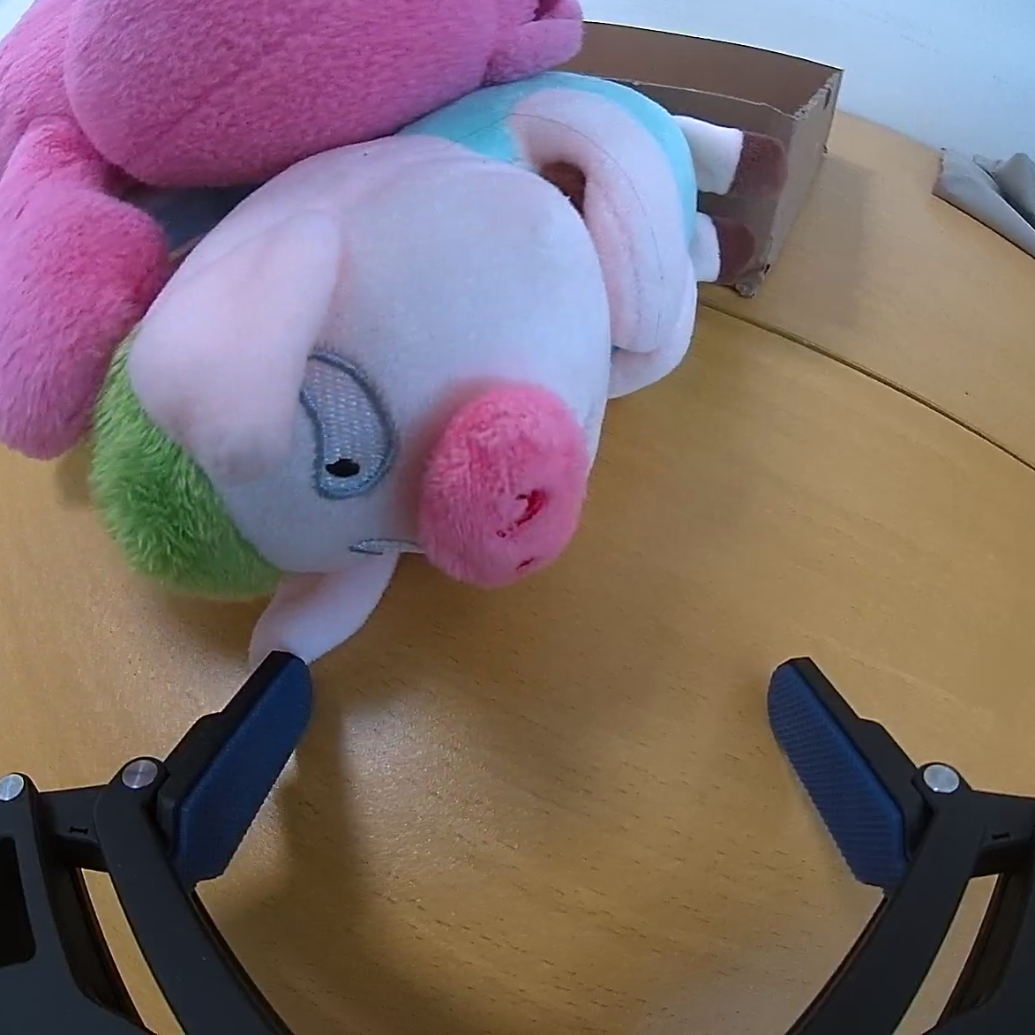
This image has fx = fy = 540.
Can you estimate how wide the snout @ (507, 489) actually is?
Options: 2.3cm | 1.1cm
2.3cm
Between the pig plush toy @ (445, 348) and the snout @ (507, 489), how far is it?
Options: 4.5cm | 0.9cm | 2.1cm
2.1cm
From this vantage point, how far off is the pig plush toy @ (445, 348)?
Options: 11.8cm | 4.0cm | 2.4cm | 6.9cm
6.9cm
